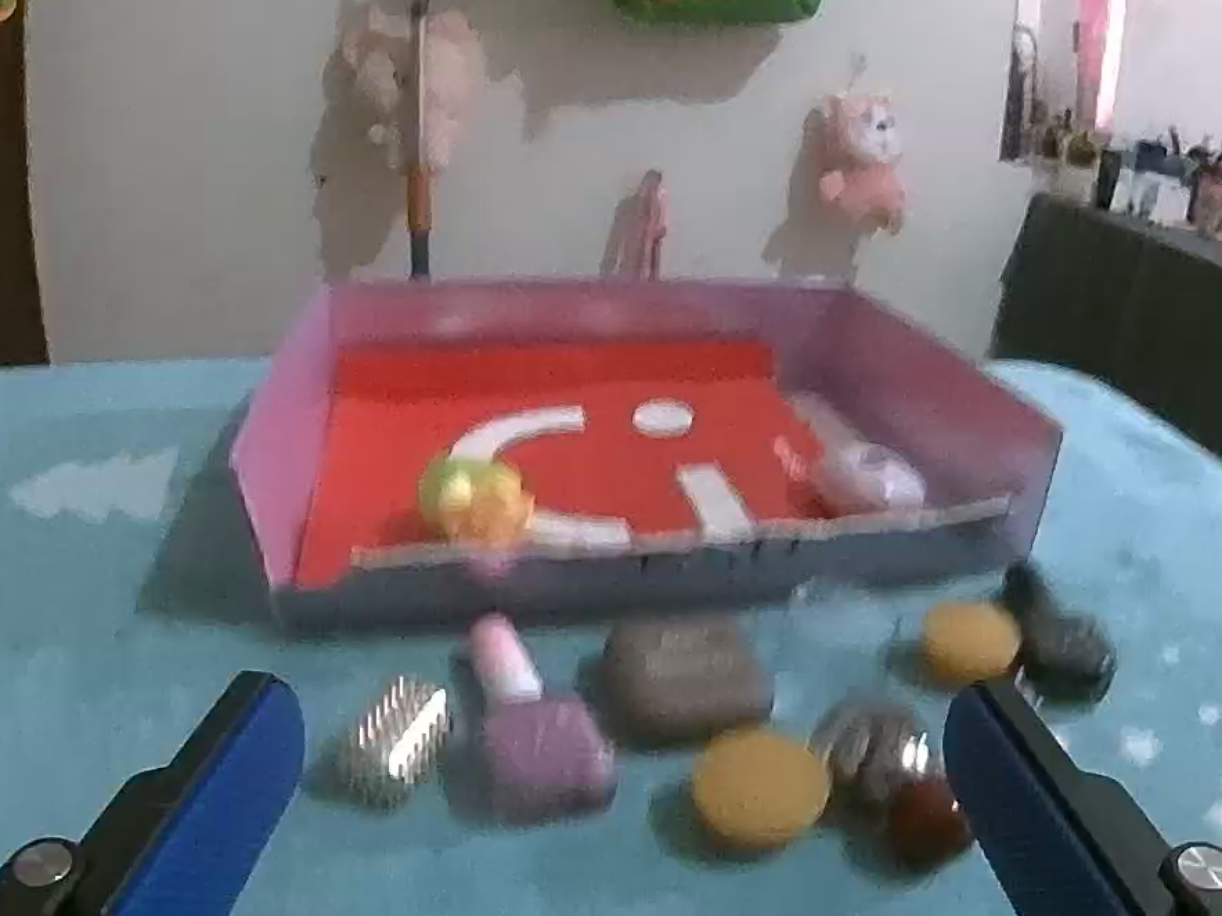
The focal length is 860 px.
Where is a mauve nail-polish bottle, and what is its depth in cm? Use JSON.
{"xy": [552, 761], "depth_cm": 22.0}
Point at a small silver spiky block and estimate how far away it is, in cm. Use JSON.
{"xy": [390, 749], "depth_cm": 21.4}
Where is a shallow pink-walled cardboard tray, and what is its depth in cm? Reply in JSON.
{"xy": [983, 449], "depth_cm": 37.7}
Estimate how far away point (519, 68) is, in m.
1.25
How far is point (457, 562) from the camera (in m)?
0.27
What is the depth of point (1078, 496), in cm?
41.5
